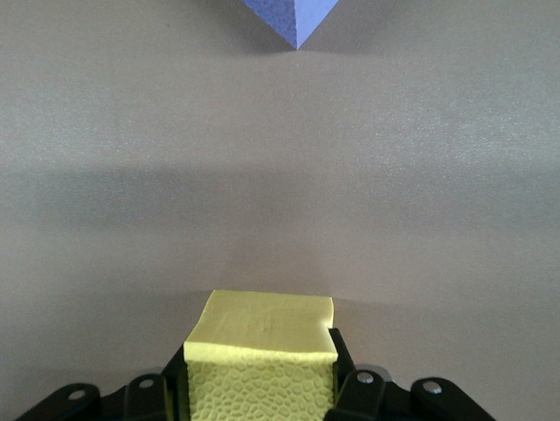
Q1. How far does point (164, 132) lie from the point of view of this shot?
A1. Around 176 millimeters

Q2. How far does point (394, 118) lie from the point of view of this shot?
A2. Around 169 millimeters

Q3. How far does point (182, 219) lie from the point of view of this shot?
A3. Around 181 millimeters

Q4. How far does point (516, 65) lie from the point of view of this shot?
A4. Around 163 millimeters

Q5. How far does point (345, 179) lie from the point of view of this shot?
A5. Around 174 millimeters

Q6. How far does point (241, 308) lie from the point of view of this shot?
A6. Around 159 millimeters

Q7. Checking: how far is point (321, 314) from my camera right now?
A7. Around 158 millimeters

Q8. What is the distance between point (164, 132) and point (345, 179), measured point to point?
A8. Around 91 millimeters

